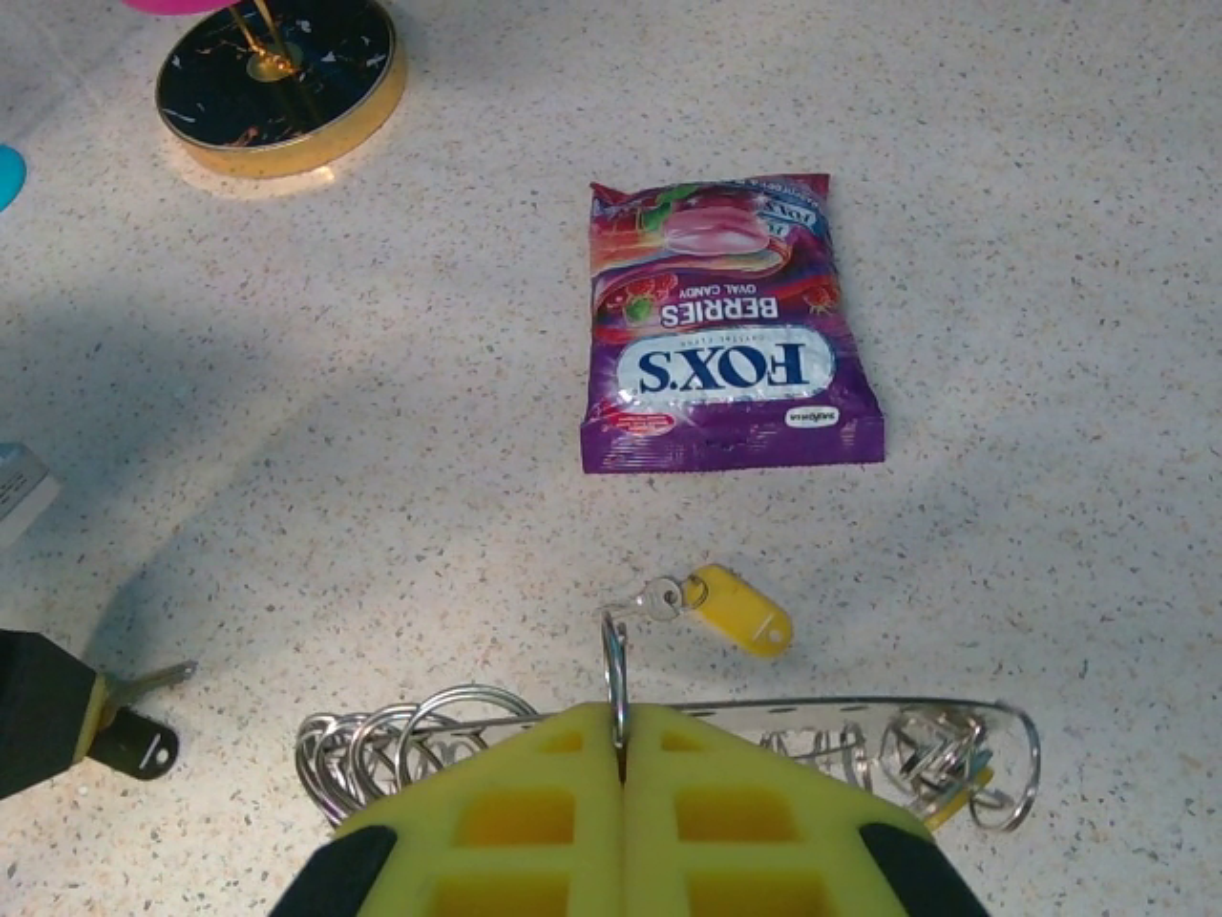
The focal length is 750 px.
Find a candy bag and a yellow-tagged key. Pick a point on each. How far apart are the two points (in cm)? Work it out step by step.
Candy bag: pixel (722, 352), depth ≈ 33.6 cm
Yellow-tagged key: pixel (718, 597), depth ≈ 31.8 cm
Offset across the image ≈ 10.7 cm
Depth offset = 33.6 - 31.8 = 1.8 cm
Straight-line distance = √(offset across the image² + depth offset²) = √(10.7² + 1.8²) = 10.9 cm
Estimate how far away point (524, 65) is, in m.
0.472
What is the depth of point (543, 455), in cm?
35.5
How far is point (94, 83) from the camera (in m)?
0.505
